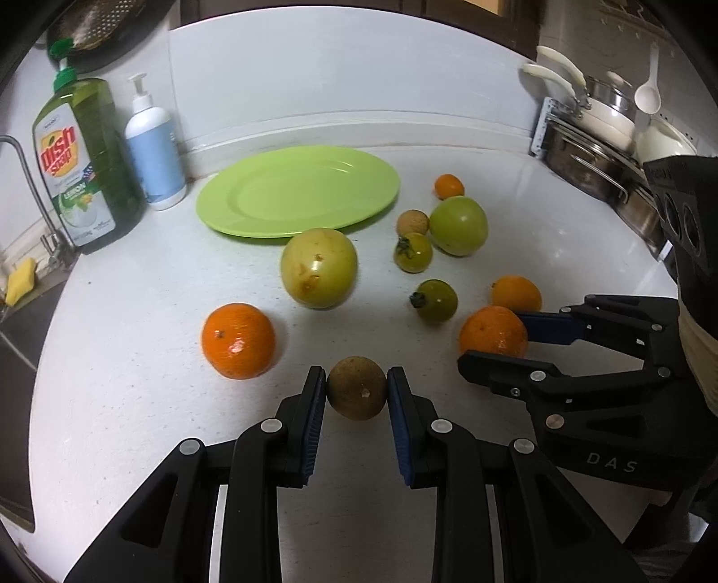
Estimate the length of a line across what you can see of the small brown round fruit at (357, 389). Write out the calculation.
Actual size: about 2.8 cm
Edge pixels: (357, 356), (357, 421)
Size in pixels = 421 - 356 = 65 px
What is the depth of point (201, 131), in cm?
29.1
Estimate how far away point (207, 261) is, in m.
0.209
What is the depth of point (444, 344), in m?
0.165
